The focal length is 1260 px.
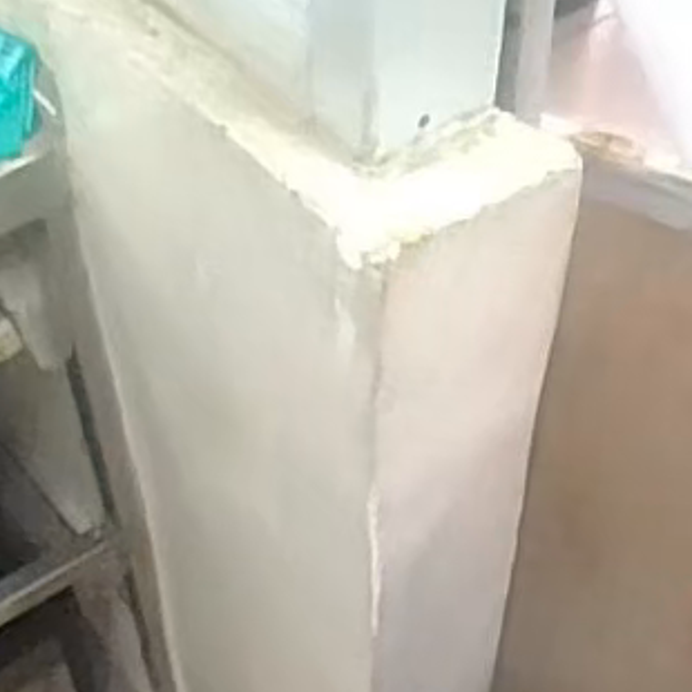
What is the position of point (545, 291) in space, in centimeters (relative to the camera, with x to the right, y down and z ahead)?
(9.9, -2.6, 64.1)

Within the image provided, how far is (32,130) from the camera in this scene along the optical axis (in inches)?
31.49

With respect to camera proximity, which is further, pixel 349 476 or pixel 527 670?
pixel 527 670

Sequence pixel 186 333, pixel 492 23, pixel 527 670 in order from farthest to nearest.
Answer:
pixel 527 670
pixel 186 333
pixel 492 23

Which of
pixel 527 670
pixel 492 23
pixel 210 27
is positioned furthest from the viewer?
pixel 527 670

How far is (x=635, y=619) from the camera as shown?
1.050 m

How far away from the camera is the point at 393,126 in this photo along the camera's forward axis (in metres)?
0.592

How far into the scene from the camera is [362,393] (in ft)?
1.972

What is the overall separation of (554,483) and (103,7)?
0.506m

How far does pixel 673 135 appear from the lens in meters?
1.555

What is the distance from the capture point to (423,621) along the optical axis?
787mm

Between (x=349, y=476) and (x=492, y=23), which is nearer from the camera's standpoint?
(x=492, y=23)

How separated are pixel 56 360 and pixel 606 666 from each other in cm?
55.2

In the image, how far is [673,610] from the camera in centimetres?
101.9

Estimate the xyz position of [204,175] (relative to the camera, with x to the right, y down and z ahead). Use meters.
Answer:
(-0.072, -0.085, 0.650)

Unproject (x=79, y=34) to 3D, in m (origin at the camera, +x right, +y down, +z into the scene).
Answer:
(-0.145, -0.166, 0.699)

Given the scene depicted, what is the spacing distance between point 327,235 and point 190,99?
0.381 ft

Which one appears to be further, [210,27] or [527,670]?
[527,670]

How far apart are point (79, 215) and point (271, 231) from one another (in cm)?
26.1

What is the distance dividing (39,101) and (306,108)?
0.865 ft

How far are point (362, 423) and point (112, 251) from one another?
0.905 feet

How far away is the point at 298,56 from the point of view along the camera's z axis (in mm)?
604

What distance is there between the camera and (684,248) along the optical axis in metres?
0.784
